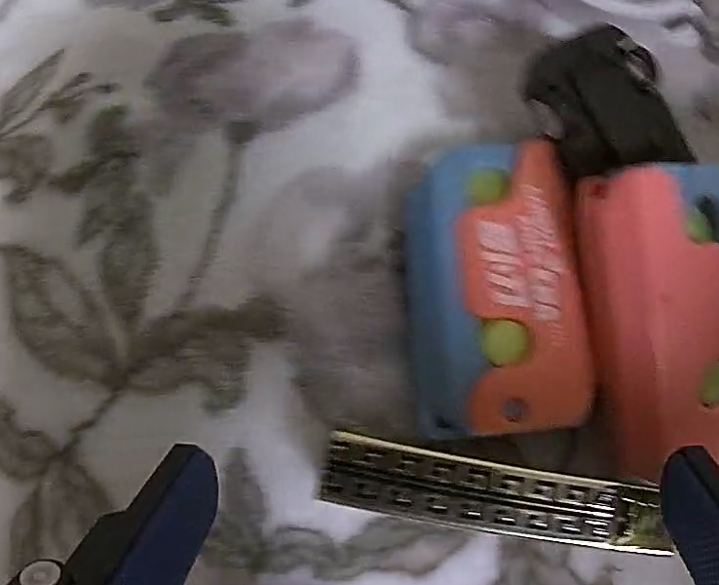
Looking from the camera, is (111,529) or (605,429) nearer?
(111,529)

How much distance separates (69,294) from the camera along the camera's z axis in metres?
0.157

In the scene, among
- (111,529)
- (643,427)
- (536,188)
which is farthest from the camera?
(536,188)

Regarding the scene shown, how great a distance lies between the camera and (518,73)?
0.170m

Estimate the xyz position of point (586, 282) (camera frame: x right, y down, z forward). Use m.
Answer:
(0.050, -0.002, 0.125)

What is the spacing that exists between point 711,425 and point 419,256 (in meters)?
0.079

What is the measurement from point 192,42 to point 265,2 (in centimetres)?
2.8

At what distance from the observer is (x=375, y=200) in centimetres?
16.0

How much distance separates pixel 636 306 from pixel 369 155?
0.085 meters

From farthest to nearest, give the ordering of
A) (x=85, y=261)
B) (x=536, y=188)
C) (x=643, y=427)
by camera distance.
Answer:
(x=85, y=261), (x=536, y=188), (x=643, y=427)

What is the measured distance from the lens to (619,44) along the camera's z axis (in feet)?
0.432

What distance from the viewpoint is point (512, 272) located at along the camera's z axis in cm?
13.0

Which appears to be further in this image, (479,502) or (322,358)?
(322,358)

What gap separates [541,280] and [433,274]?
0.025 meters

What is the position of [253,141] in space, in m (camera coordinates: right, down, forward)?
(-0.031, -0.043, 0.168)

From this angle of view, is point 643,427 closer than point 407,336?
Yes

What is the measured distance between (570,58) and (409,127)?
0.051m

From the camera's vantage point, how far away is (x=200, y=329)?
0.499 feet

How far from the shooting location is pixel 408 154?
164 mm

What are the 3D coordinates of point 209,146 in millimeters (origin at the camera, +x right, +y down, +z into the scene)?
(-44, -42, 168)

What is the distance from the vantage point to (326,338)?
0.490 ft

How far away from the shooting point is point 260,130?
0.554 feet
